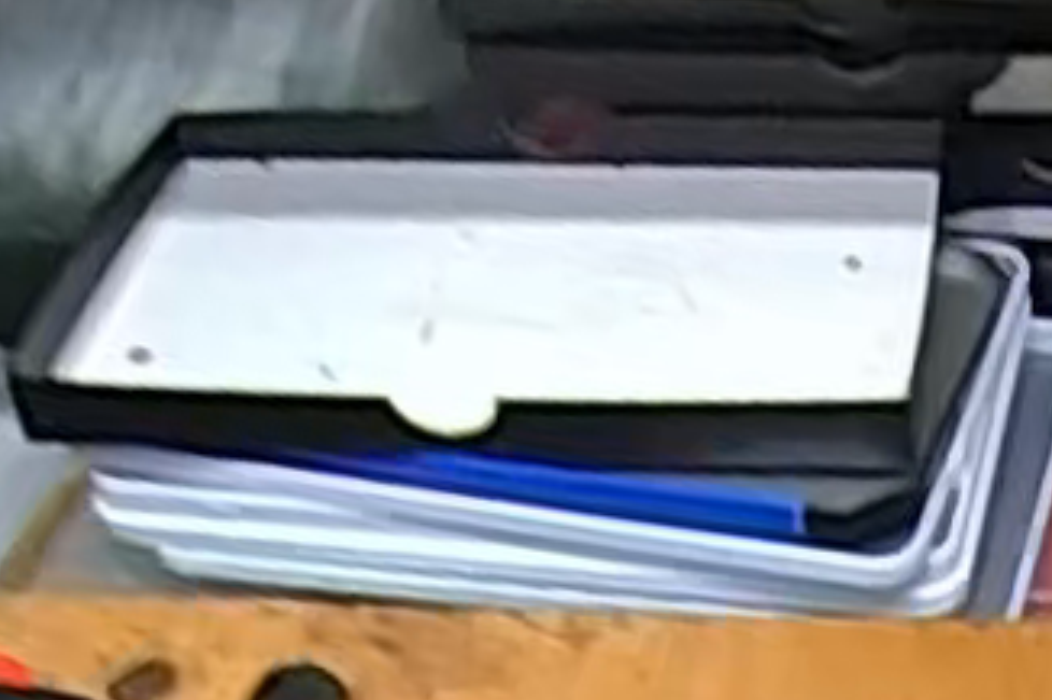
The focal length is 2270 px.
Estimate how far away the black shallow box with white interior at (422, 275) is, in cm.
47.7
